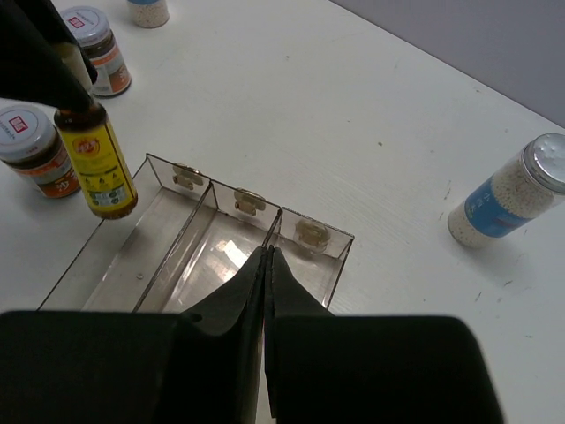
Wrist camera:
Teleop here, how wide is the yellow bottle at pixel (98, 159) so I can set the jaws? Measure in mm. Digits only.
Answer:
37
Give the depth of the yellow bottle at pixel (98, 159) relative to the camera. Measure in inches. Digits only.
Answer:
10.3
